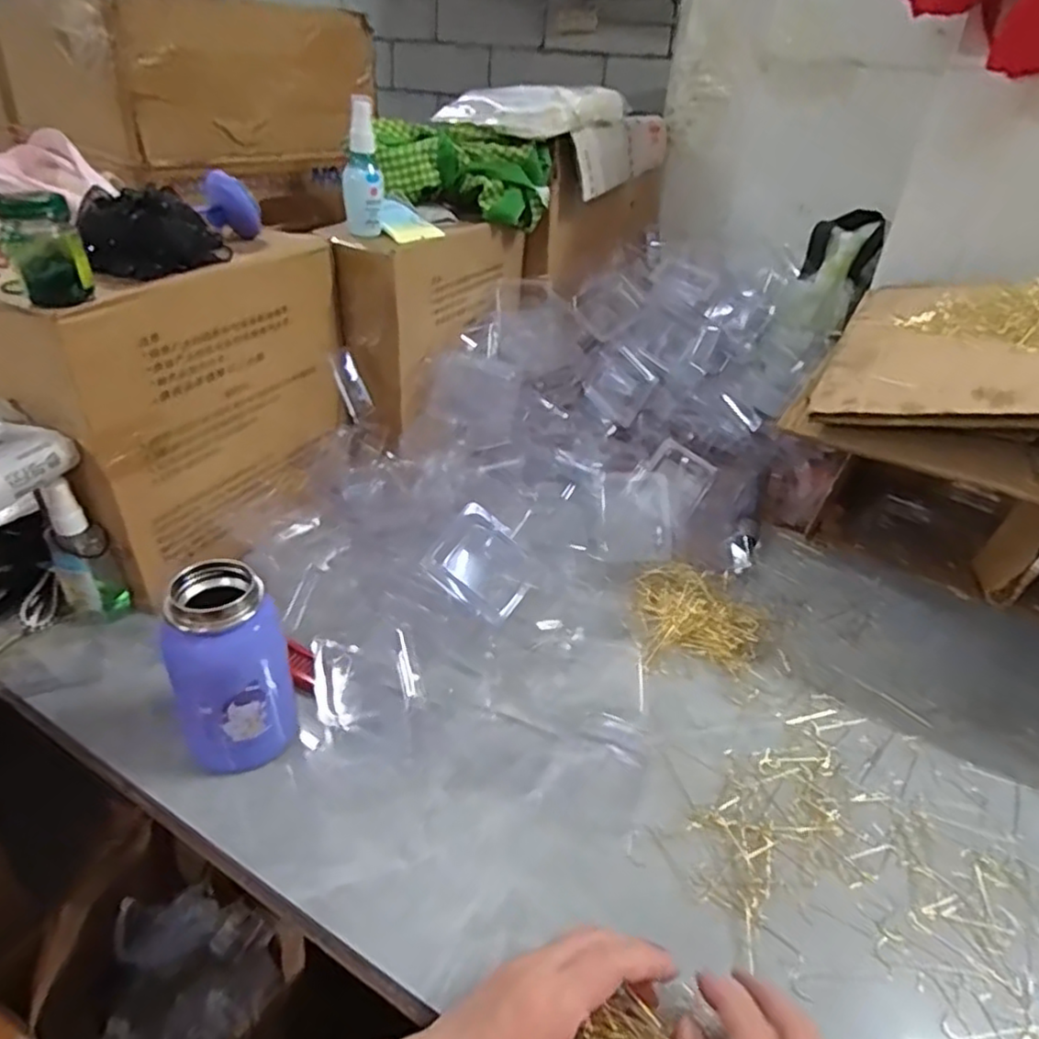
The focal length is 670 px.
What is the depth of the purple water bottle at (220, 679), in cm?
45.7
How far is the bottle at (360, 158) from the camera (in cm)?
64.9
